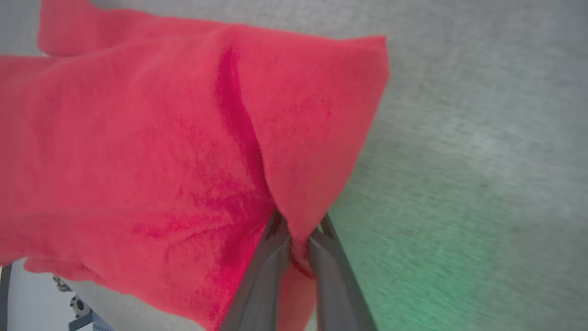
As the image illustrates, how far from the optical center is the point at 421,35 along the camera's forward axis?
0.319 ft

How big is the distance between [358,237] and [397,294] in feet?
0.10

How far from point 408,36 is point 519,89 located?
0.05 metres

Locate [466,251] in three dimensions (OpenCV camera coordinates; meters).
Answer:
(0.073, 0.037, 0.092)

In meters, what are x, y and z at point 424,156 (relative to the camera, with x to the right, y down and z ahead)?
(0.056, -0.003, 0.096)

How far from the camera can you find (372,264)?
10.1 centimetres

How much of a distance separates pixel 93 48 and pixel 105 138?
69 mm

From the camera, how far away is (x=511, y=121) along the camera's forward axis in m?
0.09

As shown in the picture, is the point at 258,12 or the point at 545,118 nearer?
the point at 545,118

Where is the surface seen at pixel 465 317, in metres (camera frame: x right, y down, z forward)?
(0.074, 0.066, 0.093)

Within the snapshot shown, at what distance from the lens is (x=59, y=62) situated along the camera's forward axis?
16.1 centimetres

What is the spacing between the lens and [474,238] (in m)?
0.09

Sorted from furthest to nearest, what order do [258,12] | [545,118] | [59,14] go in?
[59,14] > [258,12] > [545,118]

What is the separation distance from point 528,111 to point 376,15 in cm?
7.6

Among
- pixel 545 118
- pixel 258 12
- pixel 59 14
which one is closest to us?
pixel 545 118

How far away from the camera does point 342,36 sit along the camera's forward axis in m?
0.10

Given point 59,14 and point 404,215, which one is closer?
point 404,215

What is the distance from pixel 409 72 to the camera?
98 mm

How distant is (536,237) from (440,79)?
0.248 feet

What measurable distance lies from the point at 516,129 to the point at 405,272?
0.247 ft

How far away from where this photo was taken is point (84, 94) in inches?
5.92

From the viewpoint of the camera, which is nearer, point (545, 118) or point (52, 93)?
point (545, 118)

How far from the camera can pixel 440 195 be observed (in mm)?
94
